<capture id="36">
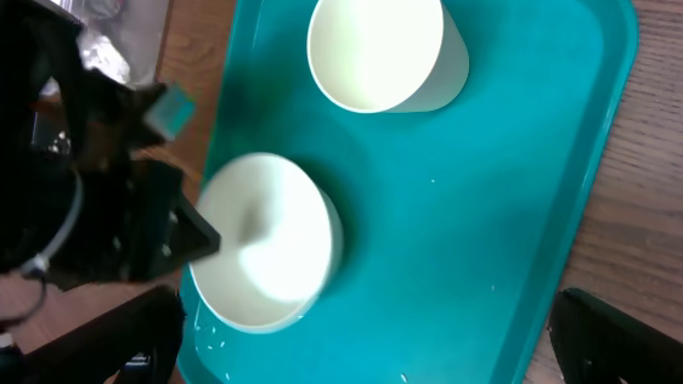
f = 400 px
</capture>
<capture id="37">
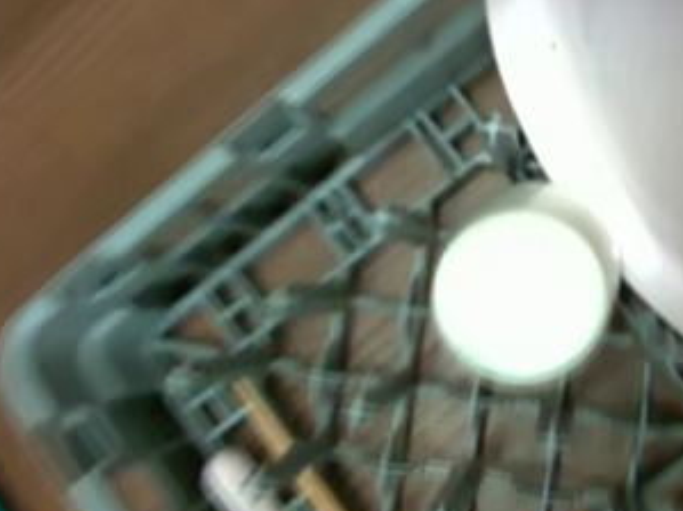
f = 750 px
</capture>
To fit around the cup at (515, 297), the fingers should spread 0.066 m.
